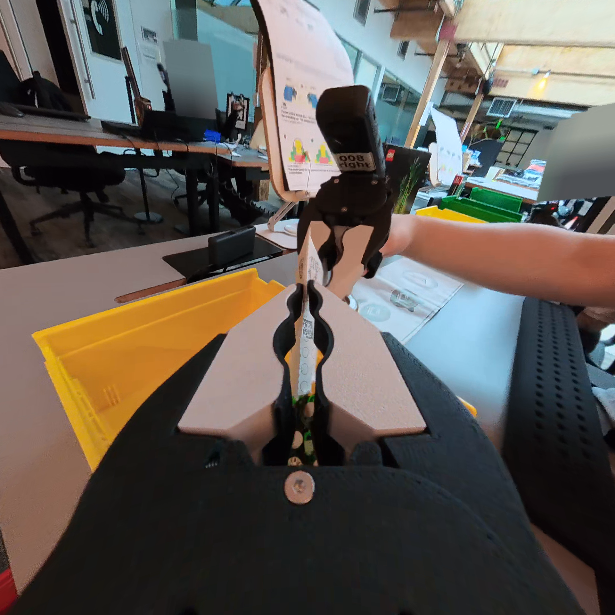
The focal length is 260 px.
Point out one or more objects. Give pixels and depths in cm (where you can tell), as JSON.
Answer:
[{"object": "white paper bag", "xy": [307, 336]}, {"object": "yellow bin", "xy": [133, 349], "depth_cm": 25.3}, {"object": "stand", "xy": [299, 116], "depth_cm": 54.2}]

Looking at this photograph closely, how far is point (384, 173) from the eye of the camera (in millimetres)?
270

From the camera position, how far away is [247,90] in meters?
3.930

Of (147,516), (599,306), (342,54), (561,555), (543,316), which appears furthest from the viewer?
(342,54)

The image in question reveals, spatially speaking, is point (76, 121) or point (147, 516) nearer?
point (147, 516)

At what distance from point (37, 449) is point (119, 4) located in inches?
193.51

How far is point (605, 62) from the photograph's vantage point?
14.737ft

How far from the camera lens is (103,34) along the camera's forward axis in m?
2.895

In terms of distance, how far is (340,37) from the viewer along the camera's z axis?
15.567 feet

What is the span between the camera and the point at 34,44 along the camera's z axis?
267.5 centimetres

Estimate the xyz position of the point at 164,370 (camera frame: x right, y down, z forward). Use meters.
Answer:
(-0.162, 0.071, 0.293)

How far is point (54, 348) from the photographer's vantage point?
0.202 m

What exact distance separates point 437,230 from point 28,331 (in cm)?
51.5

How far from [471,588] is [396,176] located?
2.742 ft

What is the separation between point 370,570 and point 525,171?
5776 mm

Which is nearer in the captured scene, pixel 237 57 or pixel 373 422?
pixel 373 422

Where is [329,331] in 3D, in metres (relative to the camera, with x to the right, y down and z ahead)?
(0.008, 0.009, 0.097)

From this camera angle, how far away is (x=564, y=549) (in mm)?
230
